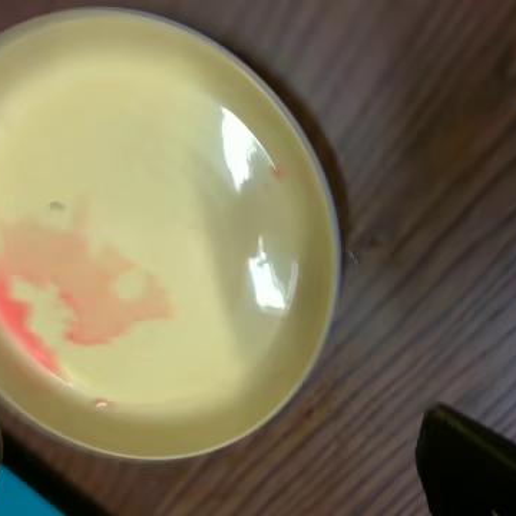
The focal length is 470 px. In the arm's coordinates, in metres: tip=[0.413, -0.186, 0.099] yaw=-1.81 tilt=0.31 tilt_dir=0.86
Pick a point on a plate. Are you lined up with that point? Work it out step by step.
Plate: at (126, 227)
Going straight down, the gripper lands at: (273, 280)
Offset right in the image ≈ -0.061 m
Offset up in the image ≈ 0.017 m
Image right, in the arm's axes = (cos(yaw), sin(yaw)) = (cos(-1.81), sin(-1.81)) = (-0.237, -0.972)
Image up, in the arm's axes = (-sin(yaw), cos(yaw)) = (0.972, -0.237)
Move = offset right × image right + offset up × image up = -0.061 × (-0.237, -0.972) + 0.017 × (0.972, -0.237) = (0.031, 0.055) m
Goal = tip + move = (0.413, -0.186) + (0.031, 0.055) = (0.444, -0.131) m
Distance to move = √(0.031² + 0.055²) = 0.063 m
Lined up (within 0.02 m)? 0.063 ≥ 0.02, so no
